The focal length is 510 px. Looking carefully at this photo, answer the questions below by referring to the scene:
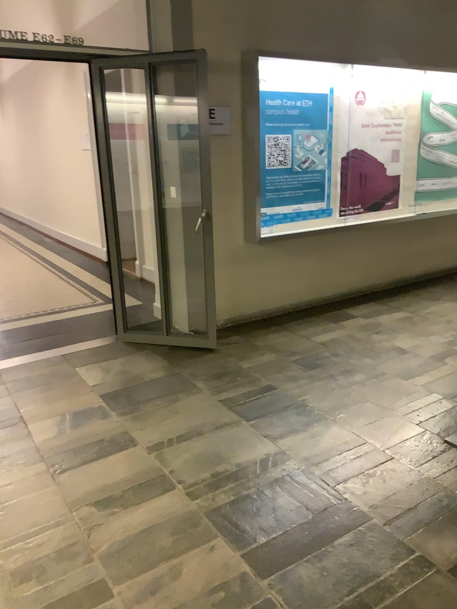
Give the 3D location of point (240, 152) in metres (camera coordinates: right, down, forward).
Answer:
(0.11, -1.19, 4.14)

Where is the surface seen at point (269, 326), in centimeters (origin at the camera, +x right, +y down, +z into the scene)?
(36, 25, 444)

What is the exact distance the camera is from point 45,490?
7.64 feet

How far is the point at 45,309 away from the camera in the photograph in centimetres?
490

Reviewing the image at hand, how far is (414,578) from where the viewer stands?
1.81 meters

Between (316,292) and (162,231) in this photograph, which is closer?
(162,231)

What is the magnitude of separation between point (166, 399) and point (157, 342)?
0.88m

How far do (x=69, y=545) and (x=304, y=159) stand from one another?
358cm

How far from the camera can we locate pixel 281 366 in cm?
362

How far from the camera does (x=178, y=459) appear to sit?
2.54 metres

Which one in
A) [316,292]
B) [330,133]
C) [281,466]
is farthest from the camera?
[316,292]

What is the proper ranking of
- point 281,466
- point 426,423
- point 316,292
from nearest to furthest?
point 281,466, point 426,423, point 316,292

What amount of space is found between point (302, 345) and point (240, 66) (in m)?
2.24

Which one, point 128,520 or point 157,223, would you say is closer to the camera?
point 128,520

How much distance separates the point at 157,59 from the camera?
11.4 feet

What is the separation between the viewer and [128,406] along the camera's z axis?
308cm

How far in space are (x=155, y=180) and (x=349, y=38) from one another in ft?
7.21

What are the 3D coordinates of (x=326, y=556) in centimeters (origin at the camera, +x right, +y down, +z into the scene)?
(37, 98, 192)

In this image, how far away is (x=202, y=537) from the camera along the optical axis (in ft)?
6.62

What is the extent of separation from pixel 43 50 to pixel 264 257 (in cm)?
234

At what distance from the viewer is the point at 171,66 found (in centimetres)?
345

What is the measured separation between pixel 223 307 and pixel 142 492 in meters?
2.30
